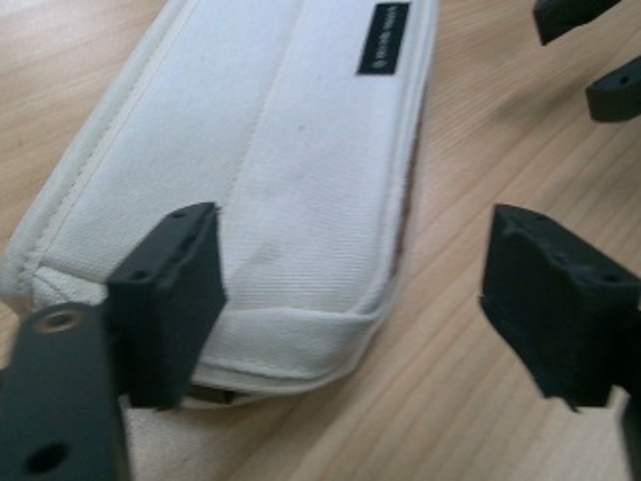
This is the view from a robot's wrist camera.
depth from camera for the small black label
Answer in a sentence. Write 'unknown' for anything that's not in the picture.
The camera sees the small black label at a depth of 14.7 centimetres.
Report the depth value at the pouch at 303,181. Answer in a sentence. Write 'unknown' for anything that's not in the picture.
The pouch at 303,181 lies at roughly 12.5 centimetres from the camera.
